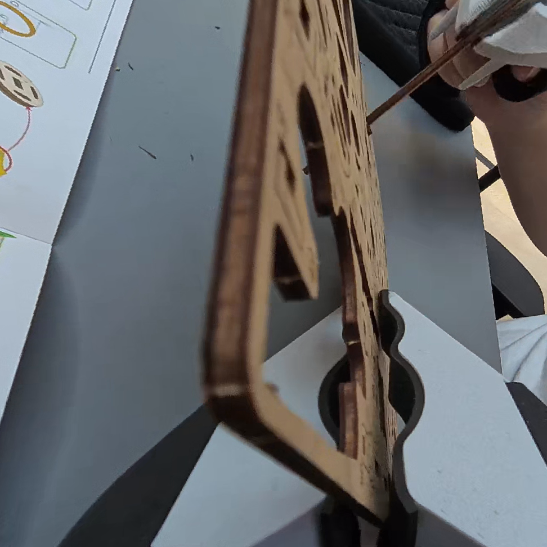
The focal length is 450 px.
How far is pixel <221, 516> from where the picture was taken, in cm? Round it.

The depth is 7 cm.

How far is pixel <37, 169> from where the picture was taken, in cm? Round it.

The depth is 16 cm.

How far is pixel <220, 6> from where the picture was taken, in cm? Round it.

The depth is 26 cm.

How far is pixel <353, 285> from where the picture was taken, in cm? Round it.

The depth is 9 cm.

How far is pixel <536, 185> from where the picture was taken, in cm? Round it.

The depth is 34 cm.

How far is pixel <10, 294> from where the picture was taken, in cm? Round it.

The depth is 13 cm.

